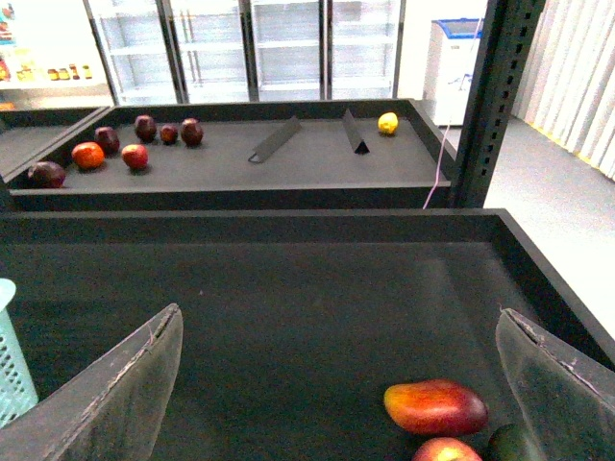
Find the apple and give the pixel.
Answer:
[444, 449]

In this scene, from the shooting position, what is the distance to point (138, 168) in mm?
1171

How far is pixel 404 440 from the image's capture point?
0.465 meters

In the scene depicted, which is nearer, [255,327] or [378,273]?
[255,327]

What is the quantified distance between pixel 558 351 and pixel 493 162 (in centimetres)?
78.2

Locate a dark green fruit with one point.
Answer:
[510, 444]

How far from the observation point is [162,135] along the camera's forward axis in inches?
53.20

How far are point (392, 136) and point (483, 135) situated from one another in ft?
2.205

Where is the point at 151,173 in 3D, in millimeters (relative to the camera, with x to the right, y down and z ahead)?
(-471, -187, 1152)

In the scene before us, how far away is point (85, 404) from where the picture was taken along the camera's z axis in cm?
6.4

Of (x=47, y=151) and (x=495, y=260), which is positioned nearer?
(x=495, y=260)

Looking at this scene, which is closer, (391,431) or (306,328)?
(391,431)

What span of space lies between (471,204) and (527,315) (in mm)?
276

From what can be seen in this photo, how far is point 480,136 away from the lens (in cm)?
74.6

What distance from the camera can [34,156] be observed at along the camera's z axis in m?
1.125

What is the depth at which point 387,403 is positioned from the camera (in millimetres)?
490

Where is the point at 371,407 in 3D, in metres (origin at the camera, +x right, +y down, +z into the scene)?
(0.085, 0.228, 0.503)

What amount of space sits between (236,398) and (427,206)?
0.615 meters

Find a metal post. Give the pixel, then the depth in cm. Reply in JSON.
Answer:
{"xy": [490, 96], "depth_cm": 70.3}

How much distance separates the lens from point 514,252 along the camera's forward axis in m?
0.724
